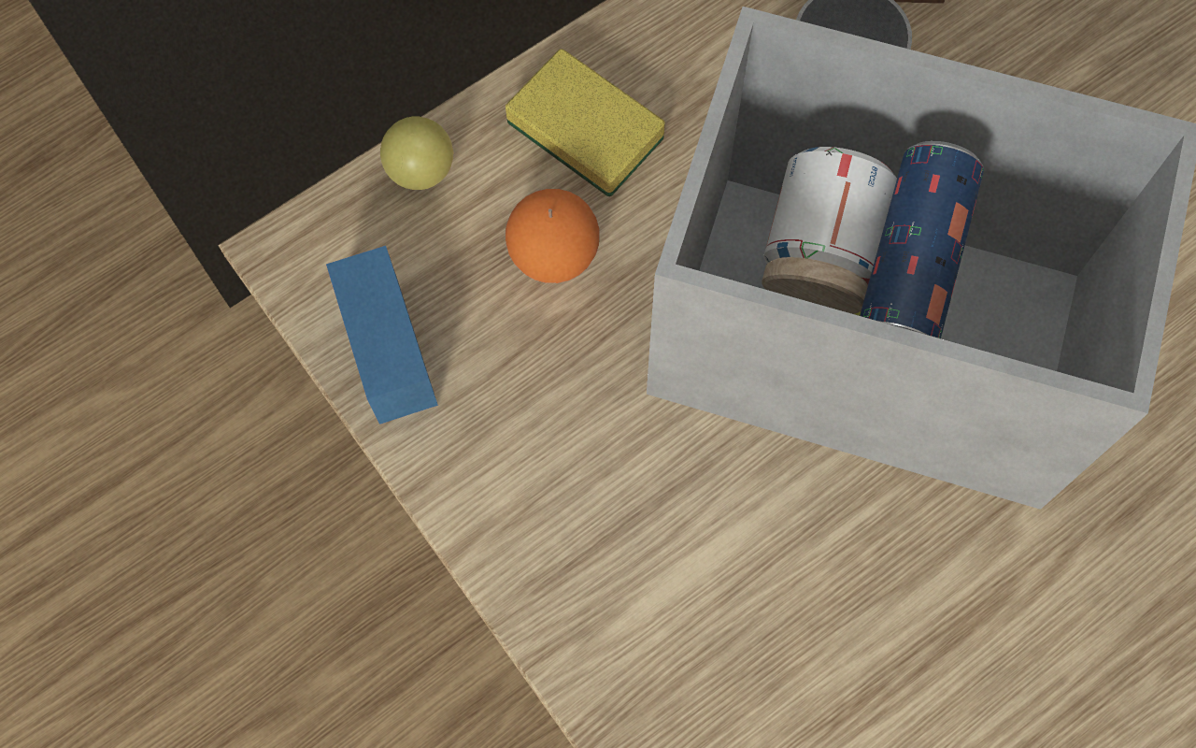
Which is more close to camera, the spot at column 1093, row 472 or the can seen at column 924, row 237?

The can seen at column 924, row 237.

What is the depth value of the block seen at column 381, row 335?

102.1 cm.

Which is closest to the camera between the spot at column 448, row 3 and the ball seen at column 417, row 152?

The ball seen at column 417, row 152.

What's the camera's distance to the spot at column 534, row 717?

165.0 cm.

Distance from camera: which is greater, the spot at column 434, row 245 or the jar seen at column 828, row 227?

The spot at column 434, row 245.

distance the block seen at column 381, row 335 and the jar seen at column 828, row 227

32.9 cm.

For the log: distance between the ball seen at column 417, row 152 and the can seen at column 924, row 237?

39.7 cm.

